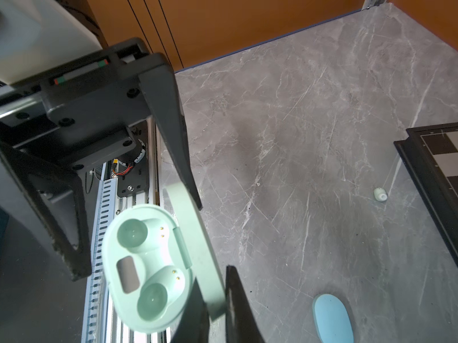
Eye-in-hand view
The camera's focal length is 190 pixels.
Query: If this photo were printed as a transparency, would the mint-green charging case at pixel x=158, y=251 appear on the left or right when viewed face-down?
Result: right
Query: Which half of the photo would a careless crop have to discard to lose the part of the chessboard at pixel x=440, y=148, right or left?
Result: right
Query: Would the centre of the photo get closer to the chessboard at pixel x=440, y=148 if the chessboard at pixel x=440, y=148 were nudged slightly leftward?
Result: yes
